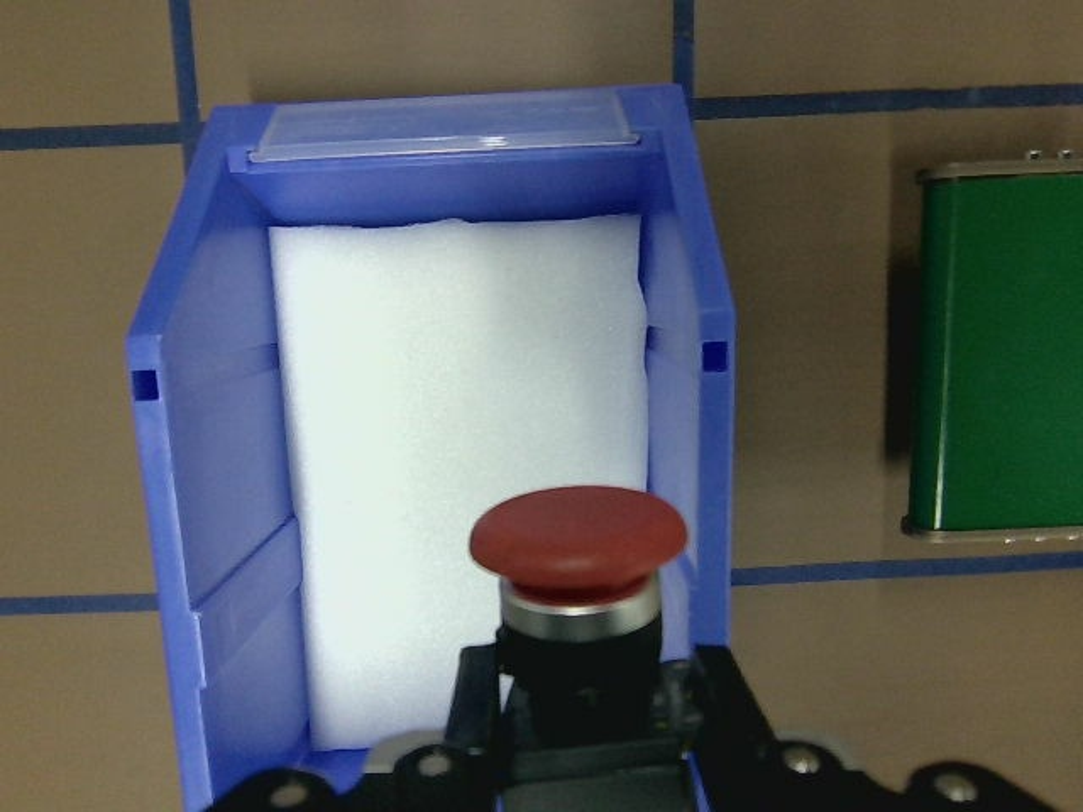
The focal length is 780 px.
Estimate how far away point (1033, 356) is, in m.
0.335
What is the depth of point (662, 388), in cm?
33.1
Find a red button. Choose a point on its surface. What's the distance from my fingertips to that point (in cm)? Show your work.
Where the fingertips would meet: pixel (606, 690), depth ≈ 16.0 cm
Red button: pixel (577, 543), depth ≈ 13.8 cm
Ahead = object depth − fingertip depth = 13.8 − 16.0 = -2.2 cm
Right of the fingertips ≈ -0.7 cm
Down from the fingertips ≈ -3.4 cm
Straight-line distance = √(ahead² + right² + down²) = √((-2.2)² + (-0.7)² + (-3.4)²) = 4.1 cm
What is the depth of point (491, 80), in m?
0.378
